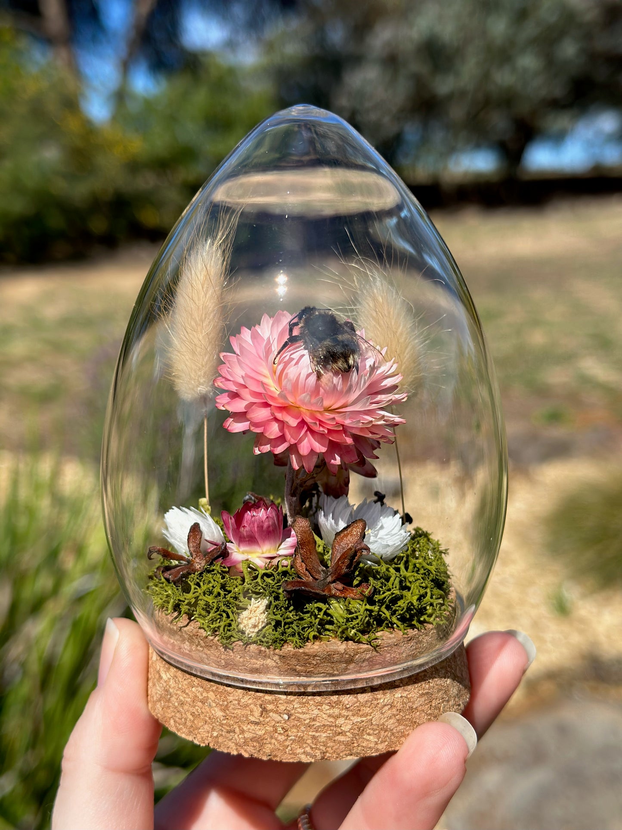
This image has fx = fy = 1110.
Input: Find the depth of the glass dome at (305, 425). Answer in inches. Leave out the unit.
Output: 8.3
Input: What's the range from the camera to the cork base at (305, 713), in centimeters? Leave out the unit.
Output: 21.5
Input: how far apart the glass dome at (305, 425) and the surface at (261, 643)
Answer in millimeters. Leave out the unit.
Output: 43
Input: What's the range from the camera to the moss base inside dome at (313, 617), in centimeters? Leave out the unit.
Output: 21.4
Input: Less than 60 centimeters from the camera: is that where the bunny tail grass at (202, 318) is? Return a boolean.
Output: True
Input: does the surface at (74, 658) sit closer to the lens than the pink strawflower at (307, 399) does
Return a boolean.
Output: False
